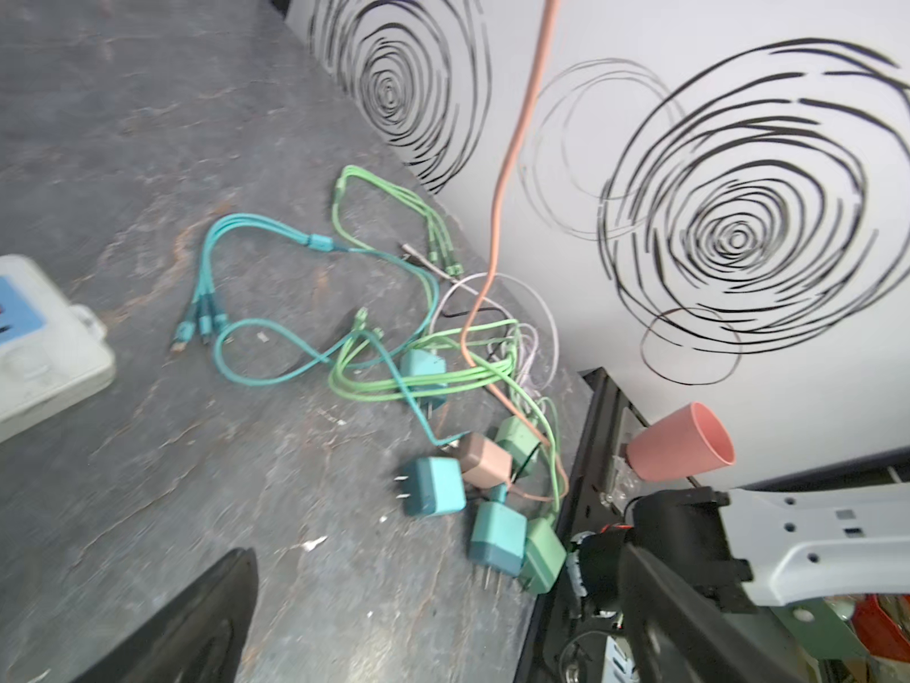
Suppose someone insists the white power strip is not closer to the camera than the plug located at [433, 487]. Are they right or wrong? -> Wrong.
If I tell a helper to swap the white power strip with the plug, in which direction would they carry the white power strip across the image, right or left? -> Right.
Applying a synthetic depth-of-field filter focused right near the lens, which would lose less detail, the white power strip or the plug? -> The white power strip.
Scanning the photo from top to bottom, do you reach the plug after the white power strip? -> Yes.
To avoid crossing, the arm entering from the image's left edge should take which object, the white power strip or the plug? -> The white power strip.
